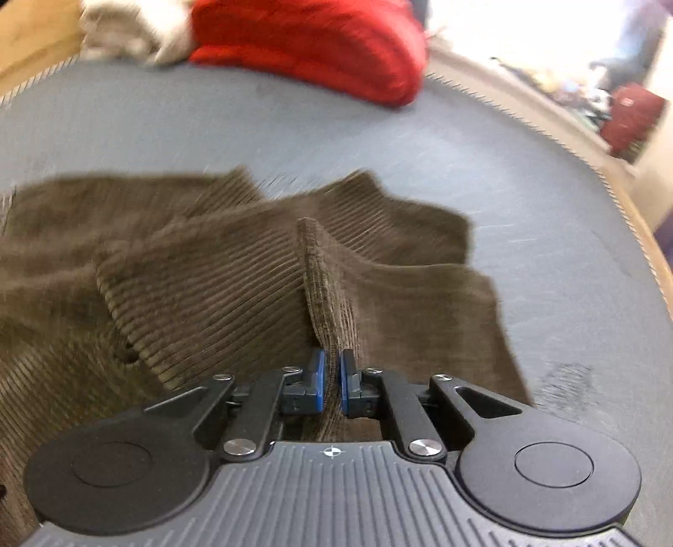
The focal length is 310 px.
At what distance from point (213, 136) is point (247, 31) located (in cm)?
41.9

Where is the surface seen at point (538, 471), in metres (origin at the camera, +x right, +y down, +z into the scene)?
(0.039, 0.037, 0.042)

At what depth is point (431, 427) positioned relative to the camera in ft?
0.209

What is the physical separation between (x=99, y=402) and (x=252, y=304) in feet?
0.357

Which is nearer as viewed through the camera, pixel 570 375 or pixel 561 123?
pixel 570 375

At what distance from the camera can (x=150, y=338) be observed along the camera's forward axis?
13.0 cm

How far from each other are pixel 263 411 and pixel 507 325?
0.316 metres

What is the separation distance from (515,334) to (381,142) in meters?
0.374

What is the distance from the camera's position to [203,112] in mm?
458

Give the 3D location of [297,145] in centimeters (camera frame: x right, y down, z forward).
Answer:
(-5.9, -20.2, 43.4)

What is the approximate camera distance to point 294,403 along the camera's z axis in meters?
0.087

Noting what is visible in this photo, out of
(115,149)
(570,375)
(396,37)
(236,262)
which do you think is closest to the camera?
(236,262)

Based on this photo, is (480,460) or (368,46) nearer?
(480,460)

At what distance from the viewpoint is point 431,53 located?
0.927 m

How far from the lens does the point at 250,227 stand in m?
0.193

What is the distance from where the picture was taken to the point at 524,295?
13.59 inches

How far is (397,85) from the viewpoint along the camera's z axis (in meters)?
0.576

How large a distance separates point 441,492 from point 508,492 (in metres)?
0.013

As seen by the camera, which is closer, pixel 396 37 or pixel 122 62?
pixel 396 37

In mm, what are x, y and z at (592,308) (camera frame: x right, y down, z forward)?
(400, 43, 368)

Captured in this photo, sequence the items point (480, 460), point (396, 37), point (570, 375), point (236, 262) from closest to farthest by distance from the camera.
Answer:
point (480, 460) < point (236, 262) < point (570, 375) < point (396, 37)

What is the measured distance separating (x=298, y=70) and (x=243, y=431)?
0.767 metres

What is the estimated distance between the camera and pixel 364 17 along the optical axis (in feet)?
1.559
